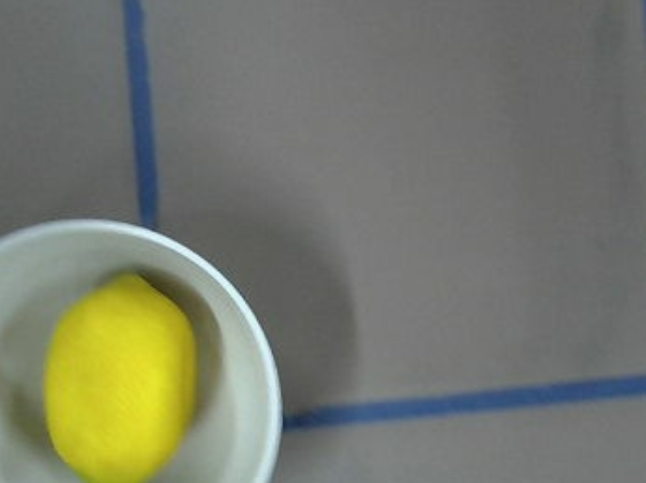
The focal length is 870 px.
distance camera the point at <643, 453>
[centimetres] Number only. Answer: 39.4
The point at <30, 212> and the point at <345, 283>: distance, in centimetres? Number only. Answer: 15.2
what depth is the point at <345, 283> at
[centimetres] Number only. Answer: 40.7
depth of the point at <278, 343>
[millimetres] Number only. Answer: 407
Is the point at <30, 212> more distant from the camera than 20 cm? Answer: yes
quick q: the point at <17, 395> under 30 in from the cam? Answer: yes
